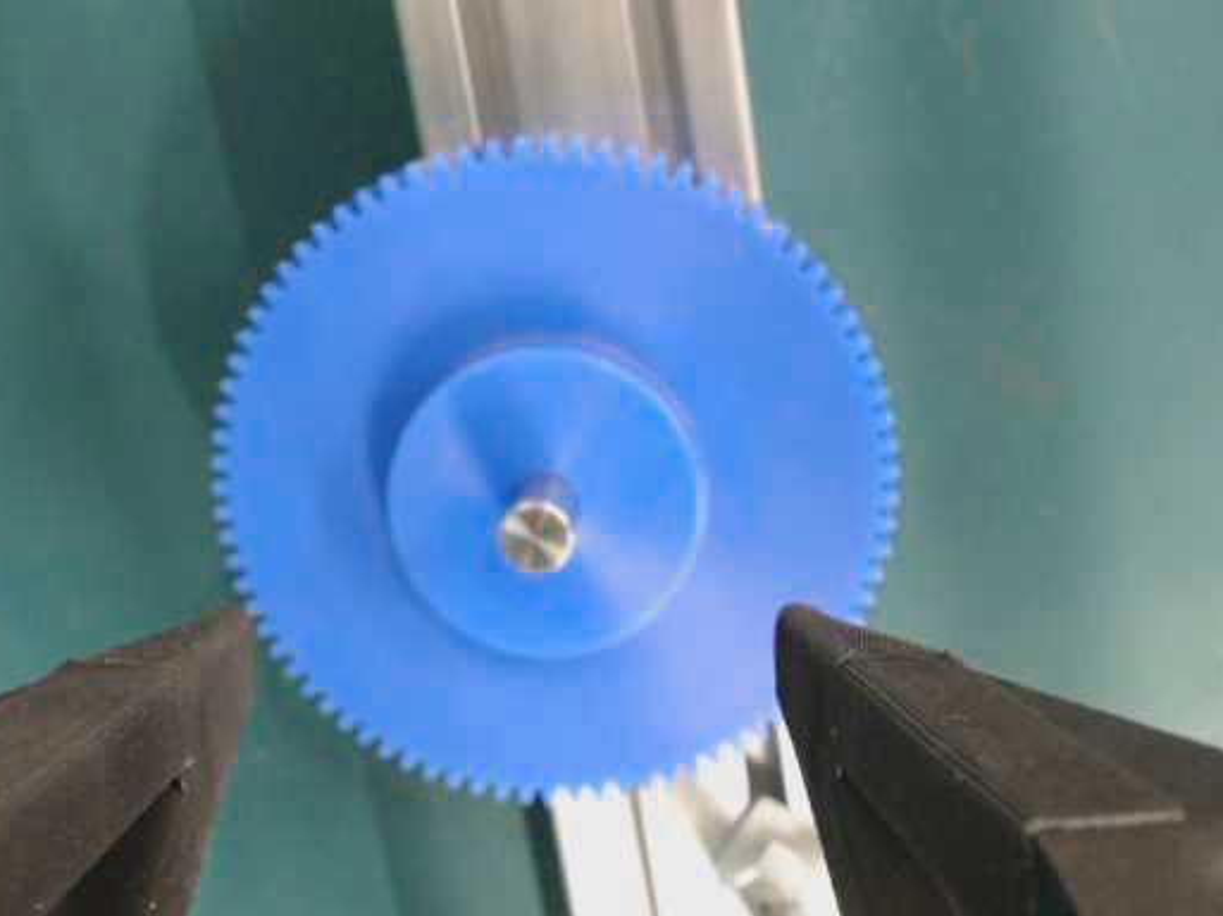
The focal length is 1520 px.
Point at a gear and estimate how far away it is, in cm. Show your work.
Location: (559, 423)
Opposite edges: (325, 709), (768, 223)
Size in the image = √((768 − 325)² + (709 − 223)²) = 658 px
True size ≈ 11.4 cm
Distance from the camera = focal length × true size / size in the image = 1520 × 11.4 / 658 = 26.3 cm
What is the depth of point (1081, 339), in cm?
29.6
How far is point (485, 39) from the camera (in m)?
0.257
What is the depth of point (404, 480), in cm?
25.0
